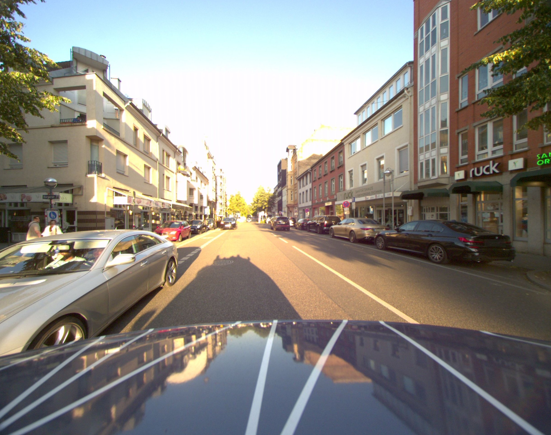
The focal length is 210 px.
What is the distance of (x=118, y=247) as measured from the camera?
10.9 feet

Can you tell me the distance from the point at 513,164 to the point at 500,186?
0.94 meters

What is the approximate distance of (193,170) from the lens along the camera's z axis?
35.9 m

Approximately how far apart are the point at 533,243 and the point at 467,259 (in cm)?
455

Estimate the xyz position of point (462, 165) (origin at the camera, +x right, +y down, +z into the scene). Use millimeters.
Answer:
(9378, -2619, 10347)

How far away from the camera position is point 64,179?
12.9m

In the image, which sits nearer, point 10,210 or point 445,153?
point 445,153

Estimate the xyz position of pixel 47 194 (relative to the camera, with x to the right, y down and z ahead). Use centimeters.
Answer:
(-1277, -127, 1158)

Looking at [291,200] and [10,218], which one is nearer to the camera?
[10,218]

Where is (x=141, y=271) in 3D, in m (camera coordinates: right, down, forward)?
(-2.28, 0.92, 3.54)

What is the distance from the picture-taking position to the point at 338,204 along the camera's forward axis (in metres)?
21.7

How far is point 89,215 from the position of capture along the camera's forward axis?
41.8ft

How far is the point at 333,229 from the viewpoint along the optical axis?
15.1 m

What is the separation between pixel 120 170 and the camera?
614 inches

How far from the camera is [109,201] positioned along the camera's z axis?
14.0 metres

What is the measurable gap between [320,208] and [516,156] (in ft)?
77.1

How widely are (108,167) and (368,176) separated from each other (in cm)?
1999

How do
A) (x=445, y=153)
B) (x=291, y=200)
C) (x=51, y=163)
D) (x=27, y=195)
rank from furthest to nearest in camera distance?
(x=291, y=200) > (x=51, y=163) > (x=27, y=195) > (x=445, y=153)

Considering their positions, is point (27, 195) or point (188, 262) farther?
point (27, 195)

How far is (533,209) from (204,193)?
42503 mm

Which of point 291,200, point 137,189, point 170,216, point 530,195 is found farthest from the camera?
point 291,200

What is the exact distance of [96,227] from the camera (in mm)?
12722

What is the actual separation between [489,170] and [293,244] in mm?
9460
